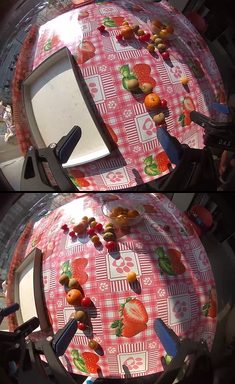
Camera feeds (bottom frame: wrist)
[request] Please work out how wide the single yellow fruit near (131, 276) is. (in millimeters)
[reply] In reality, the single yellow fruit near (131, 276) is 21 mm wide.
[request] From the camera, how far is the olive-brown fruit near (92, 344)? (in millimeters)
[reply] From the lens, the olive-brown fruit near (92, 344) is about 174 mm away.
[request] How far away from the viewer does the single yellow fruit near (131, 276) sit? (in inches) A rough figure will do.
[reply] The single yellow fruit near (131, 276) appears at a camera distance of 7 in.
